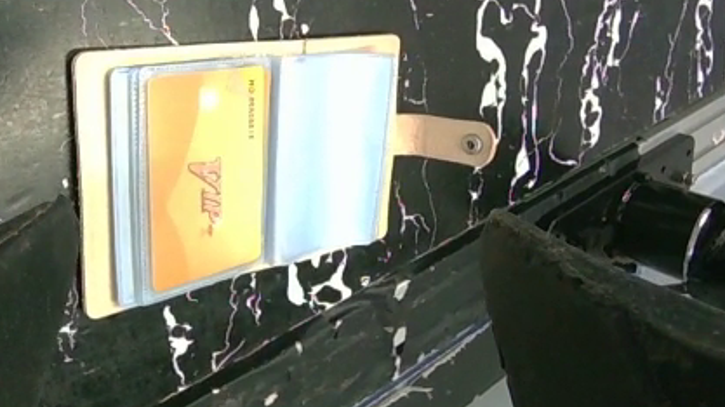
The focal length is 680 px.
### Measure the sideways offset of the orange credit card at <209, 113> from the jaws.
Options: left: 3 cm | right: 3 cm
left: 3 cm

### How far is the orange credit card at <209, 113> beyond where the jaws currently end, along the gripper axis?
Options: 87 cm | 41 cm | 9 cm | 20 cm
9 cm

